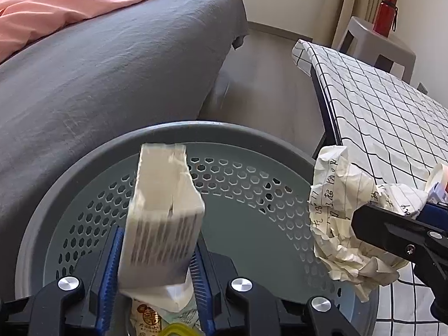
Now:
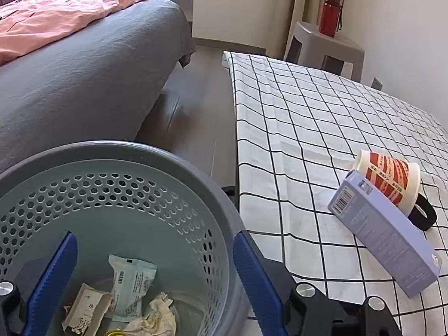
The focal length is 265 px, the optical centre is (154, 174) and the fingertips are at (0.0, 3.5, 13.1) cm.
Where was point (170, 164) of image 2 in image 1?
[279, 149]
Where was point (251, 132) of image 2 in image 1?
[350, 131]
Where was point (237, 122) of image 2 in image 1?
[337, 118]
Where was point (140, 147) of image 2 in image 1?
[247, 130]
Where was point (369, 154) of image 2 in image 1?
[447, 169]
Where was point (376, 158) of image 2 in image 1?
out of view
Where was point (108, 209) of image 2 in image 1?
[204, 198]
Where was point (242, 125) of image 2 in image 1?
[342, 123]
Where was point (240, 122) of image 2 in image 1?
[339, 119]
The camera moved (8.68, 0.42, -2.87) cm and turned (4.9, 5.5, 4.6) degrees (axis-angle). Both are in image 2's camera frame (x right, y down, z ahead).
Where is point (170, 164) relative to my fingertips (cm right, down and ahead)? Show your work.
In image 1: (279, 149)
Lens distortion: too large to triangulate
Depth by eye ≈ 25.4 cm
Right of the camera = (x − centre x) × depth / focal length = (170 − 154) × 25.4 / 265 = 1.5 cm
Down from the camera = (y − centre y) × depth / focal length = (164 − 174) × 25.4 / 265 = -1.0 cm
From the fingertips = (right, down, depth) − fingertips = (1.5, -1.0, 25.4) − (0.0, 3.5, 13.1) = (1.5, -4.5, 12.3) cm
Would the fingertips close on that exact spot? no
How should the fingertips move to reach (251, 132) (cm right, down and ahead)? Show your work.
In image 1: (350, 131)
Lens distortion: too large to triangulate
Depth by eye ≈ 30.1 cm
Right of the camera ≈ 11.6 cm
Down from the camera ≈ -5.0 cm
From the fingertips = (right, down, depth) − fingertips = (11.6, -5.0, 30.1) − (0.0, 3.5, 13.1) = (11.6, -8.5, 17.0) cm
Would the fingertips close on that exact spot? no
